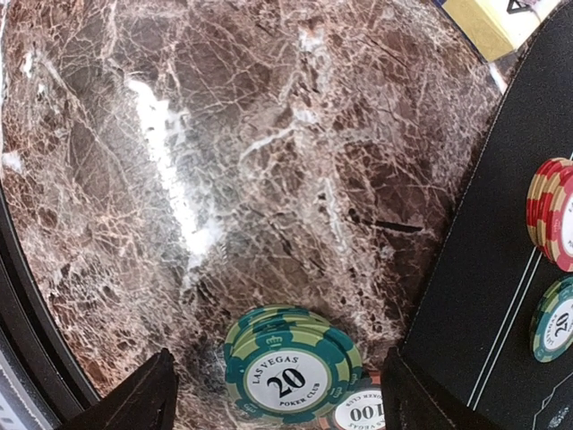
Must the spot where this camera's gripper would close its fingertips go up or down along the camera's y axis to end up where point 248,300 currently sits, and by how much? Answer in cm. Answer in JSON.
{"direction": "up", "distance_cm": 2.3}

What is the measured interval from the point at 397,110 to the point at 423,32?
1.27 inches

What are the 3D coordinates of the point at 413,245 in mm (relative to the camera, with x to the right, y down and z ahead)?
(45, 10, 96)

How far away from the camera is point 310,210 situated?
0.095 metres

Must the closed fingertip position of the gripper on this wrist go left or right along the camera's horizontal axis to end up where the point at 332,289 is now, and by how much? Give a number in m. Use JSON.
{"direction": "right", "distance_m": 0.018}

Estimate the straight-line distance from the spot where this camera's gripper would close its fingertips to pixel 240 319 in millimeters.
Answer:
22

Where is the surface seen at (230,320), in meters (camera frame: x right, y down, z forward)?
(-0.017, 0.036, 0.101)

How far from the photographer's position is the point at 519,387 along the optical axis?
0.343ft

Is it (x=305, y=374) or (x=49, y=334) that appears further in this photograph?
(x=49, y=334)

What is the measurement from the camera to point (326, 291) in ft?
0.325

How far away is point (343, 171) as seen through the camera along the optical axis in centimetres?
9.3

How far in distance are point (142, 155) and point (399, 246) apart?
0.297ft

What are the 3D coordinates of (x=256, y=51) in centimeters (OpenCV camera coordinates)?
(-0.7, -5.2, 8.8)

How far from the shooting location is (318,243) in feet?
0.317

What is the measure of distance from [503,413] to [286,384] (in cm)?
12.8

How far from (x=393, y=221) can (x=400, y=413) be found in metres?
0.063

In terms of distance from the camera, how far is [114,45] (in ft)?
0.287

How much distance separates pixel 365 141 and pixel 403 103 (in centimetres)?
1.9

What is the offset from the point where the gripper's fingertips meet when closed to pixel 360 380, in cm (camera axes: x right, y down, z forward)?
(3.0, 0.9, 0.6)

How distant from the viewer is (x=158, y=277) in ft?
0.326

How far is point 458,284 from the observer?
0.316ft

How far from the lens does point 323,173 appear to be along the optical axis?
9.3 cm

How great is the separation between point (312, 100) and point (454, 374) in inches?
4.76
